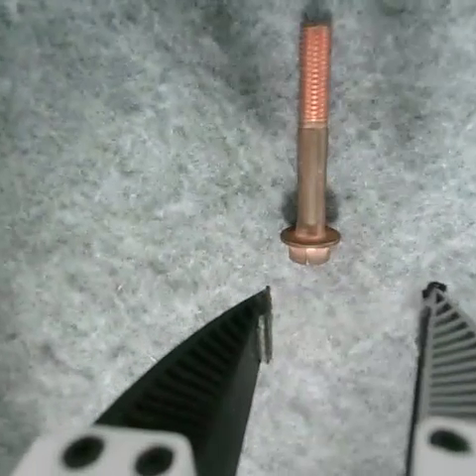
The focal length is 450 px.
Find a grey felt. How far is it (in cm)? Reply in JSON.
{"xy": [88, 149], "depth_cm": 15.0}
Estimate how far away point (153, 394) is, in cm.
9.0
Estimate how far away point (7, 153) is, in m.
0.15
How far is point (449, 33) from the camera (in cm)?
13.1
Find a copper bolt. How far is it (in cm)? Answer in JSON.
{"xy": [312, 149], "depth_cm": 14.5}
